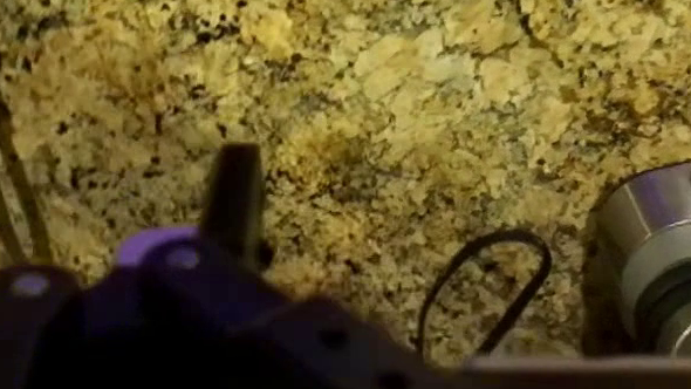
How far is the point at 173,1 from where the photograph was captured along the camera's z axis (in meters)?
0.556

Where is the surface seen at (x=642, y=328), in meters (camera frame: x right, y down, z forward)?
(0.191, 0.085, 0.566)

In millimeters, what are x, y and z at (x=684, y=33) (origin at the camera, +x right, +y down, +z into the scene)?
(222, -106, 558)

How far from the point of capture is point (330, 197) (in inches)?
24.84

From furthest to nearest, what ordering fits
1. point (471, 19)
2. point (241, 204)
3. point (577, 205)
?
point (577, 205)
point (471, 19)
point (241, 204)

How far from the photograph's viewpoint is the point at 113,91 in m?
0.592

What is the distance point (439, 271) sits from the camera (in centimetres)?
66.3

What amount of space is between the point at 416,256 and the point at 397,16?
0.191 m

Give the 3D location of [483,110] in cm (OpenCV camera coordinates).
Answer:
(9.5, -5.8, 59.2)

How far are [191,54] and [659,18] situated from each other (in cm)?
31.1

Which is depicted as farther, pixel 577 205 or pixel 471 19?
pixel 577 205

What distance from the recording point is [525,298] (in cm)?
67.1

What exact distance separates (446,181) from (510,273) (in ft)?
0.311

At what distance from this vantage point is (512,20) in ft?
1.827

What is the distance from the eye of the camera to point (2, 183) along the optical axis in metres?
0.632

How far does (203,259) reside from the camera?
11.6 centimetres

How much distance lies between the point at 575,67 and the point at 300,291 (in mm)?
268

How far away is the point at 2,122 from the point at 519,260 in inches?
15.38

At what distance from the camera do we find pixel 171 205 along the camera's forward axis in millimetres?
639

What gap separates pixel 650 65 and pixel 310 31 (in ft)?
0.749

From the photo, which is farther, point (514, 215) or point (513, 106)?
point (514, 215)

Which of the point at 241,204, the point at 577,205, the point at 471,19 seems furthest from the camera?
the point at 577,205
